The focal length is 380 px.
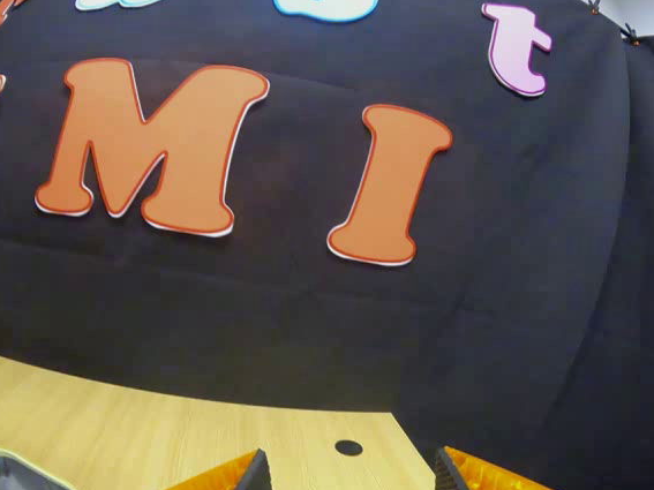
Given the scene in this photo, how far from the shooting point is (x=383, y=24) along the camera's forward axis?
505mm

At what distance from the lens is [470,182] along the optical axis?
1.900ft

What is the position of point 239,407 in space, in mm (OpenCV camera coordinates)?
(-166, 333, 605)

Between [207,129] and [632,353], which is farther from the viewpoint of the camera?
[632,353]

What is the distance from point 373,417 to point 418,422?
10.9 cm

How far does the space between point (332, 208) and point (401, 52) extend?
12.52 inches

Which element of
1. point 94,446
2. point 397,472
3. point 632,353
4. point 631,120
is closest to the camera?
point 94,446

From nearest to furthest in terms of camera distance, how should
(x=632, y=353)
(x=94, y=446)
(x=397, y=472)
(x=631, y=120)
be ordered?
(x=94, y=446) < (x=397, y=472) < (x=632, y=353) < (x=631, y=120)

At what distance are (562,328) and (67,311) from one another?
3.221ft

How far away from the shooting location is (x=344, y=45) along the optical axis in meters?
0.504

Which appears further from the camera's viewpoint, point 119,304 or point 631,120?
point 631,120

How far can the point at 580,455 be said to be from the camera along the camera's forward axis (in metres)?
0.561

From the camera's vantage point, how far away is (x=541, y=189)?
60.5cm

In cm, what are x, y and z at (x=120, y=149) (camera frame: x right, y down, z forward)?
(-30.6, -17.2, 47.5)

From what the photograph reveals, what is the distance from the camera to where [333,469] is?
18.49 inches

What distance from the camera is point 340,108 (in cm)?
52.2

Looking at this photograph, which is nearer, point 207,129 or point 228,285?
point 207,129

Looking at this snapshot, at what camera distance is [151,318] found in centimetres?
54.4

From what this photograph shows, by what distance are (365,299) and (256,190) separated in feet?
0.849

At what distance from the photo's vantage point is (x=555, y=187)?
0.609m

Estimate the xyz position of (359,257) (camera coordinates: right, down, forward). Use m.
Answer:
(0.050, 0.022, 0.574)

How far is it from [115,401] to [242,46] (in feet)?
2.275

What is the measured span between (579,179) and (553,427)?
2.149 feet
